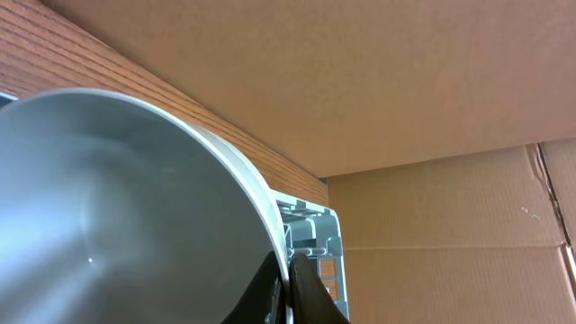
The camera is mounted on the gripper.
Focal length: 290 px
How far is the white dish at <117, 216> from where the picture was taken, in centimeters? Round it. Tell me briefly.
The estimated depth of the white dish at <117, 216> from the camera is 14 centimeters.

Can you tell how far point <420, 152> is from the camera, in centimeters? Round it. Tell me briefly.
Point <420, 152> has a depth from the camera of 55 centimeters.

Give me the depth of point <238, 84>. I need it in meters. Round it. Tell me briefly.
Point <238, 84> has a depth from the camera of 0.36 meters.

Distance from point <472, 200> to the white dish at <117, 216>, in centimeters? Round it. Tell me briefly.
The 3D distance between the white dish at <117, 216> and point <472, 200> comes to 68 centimeters.

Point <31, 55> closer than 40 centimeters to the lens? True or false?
True.

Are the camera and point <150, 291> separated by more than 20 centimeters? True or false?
False.

